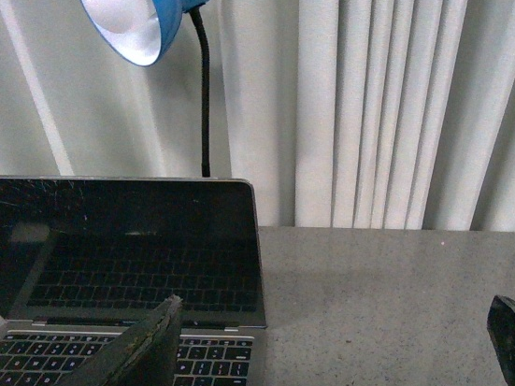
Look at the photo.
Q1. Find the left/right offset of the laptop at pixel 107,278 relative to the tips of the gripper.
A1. 20.3 cm left

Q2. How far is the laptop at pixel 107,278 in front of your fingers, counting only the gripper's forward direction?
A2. Around 21.9 cm

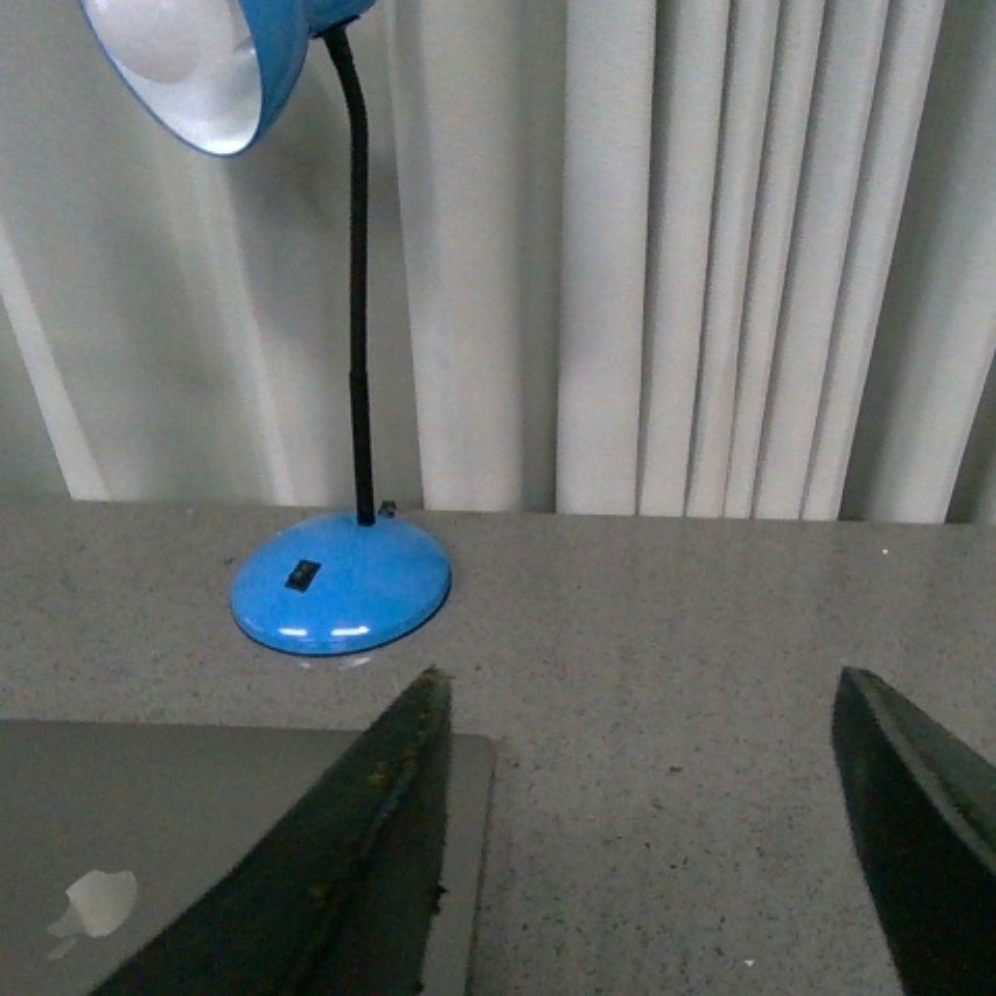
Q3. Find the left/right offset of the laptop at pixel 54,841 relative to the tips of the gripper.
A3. 23.6 cm left

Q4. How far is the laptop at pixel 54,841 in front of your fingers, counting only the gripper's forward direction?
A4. Around 16.7 cm

